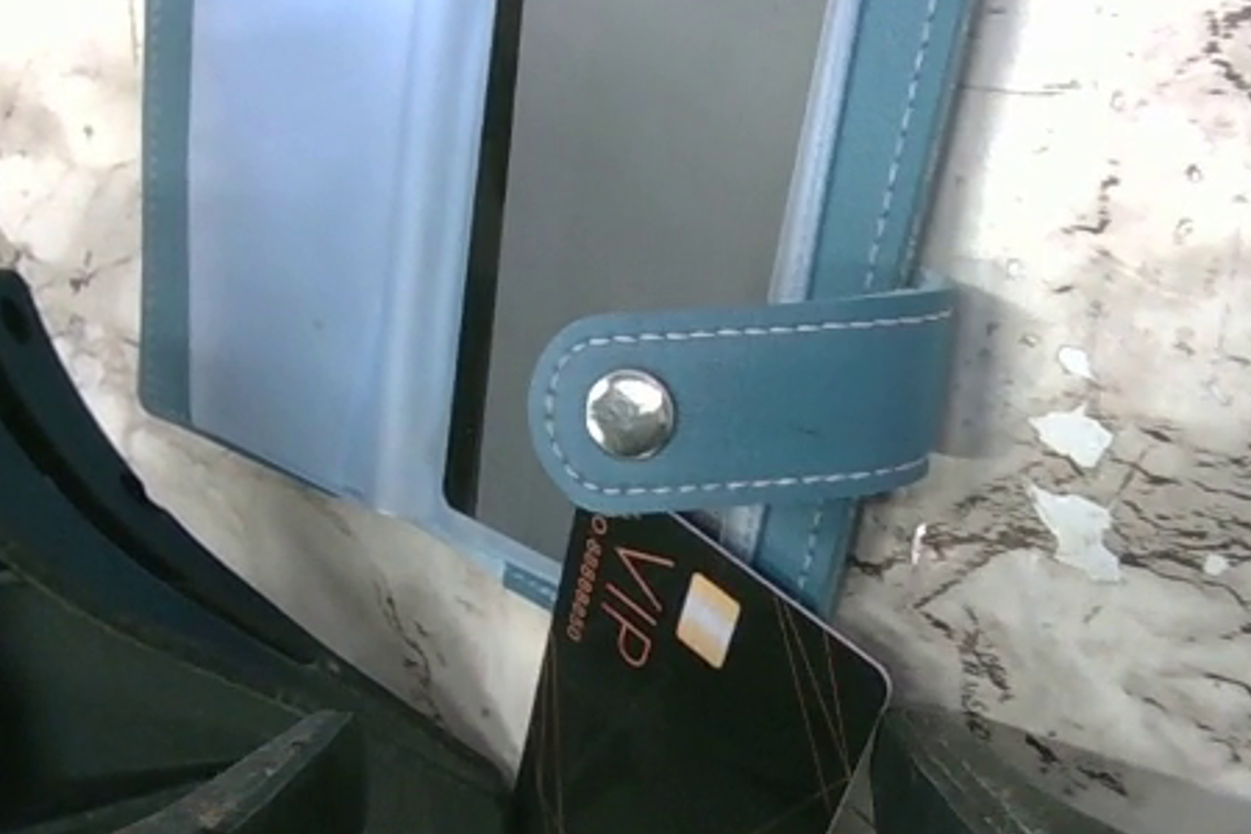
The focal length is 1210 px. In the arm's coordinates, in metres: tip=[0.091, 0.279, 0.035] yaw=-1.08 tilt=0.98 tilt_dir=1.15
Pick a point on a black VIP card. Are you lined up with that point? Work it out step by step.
Black VIP card: at (707, 707)
Going straight down, the gripper lands at: (717, 709)
Gap right in the image ≈ -0.002 m
Gap up in the image ≈ 0.000 m
Image right, in the arm's axes = (cos(yaw), sin(yaw)) = (cos(-1.08), sin(-1.08)) = (0.471, -0.882)
Image up, in the arm's axes = (-sin(yaw), cos(yaw)) = (0.882, 0.471)
Move = gap right × image right + gap up × image up = -0.002 × (0.471, -0.882) + 0.000 × (0.882, 0.471) = (-0.001, 0.002) m
Target = tip + move = (0.091, 0.279) + (-0.001, 0.002) = (0.090, 0.281) m
Distance to move = √((-0.001)² + 0.002²) = 0.002 m
Lined up (within 0.02 m)? 0.002 < 0.02, so yes
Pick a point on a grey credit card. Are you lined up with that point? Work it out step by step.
Grey credit card: at (674, 9)
Going straight down, the gripper lands at: (717, 709)
Gap right in the image ≈ -0.002 m
Gap up in the image ≈ 0.088 m
Image right, in the arm's axes = (cos(yaw), sin(yaw)) = (cos(-1.08), sin(-1.08)) = (0.471, -0.882)
Image up, in the arm's axes = (-sin(yaw), cos(yaw)) = (0.882, 0.471)
Move = gap right × image right + gap up × image up = -0.002 × (0.471, -0.882) + 0.088 × (0.882, 0.471) = (0.077, 0.043) m
Target = tip + move = (0.091, 0.279) + (0.077, 0.043) = (0.168, 0.322) m
Distance to move = √(0.077² + 0.043²) = 0.088 m
Lined up (within 0.02 m)? 0.088 ≥ 0.02, so no
